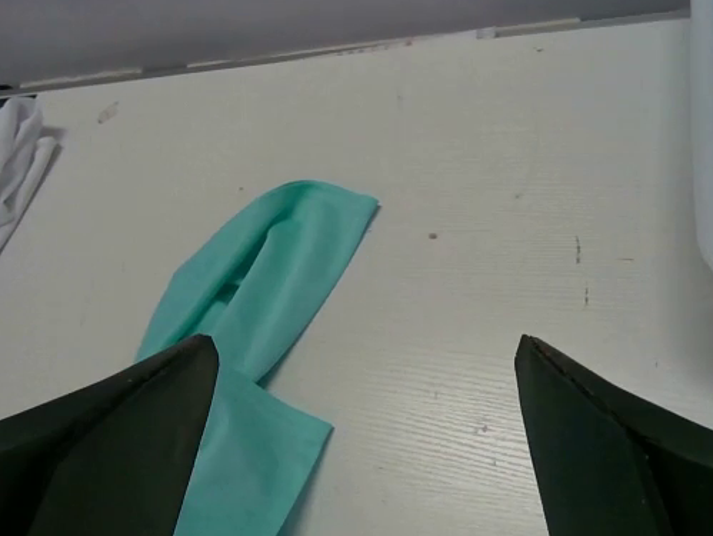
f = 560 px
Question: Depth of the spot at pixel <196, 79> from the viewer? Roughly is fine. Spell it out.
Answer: Sixty-seven centimetres

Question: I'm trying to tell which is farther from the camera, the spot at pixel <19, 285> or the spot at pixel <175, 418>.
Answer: The spot at pixel <19, 285>

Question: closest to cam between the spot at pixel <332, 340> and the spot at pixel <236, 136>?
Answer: The spot at pixel <332, 340>

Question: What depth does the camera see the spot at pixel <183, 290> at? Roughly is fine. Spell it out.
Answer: Forty-seven centimetres

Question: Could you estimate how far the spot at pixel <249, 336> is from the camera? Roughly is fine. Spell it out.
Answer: Forty-four centimetres

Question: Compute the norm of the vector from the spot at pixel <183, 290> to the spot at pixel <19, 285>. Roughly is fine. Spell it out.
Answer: Twenty-five centimetres

